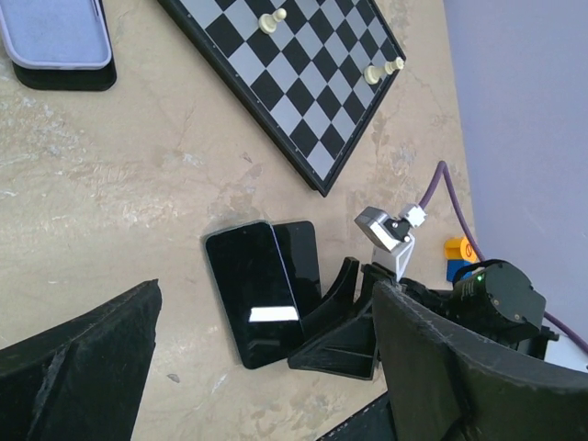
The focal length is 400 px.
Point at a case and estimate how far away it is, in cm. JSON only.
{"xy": [52, 32], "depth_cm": 30.9}
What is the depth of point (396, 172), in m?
0.63
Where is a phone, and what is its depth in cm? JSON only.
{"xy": [253, 292], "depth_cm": 41.2}
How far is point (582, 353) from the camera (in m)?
0.38
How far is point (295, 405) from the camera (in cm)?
45.7
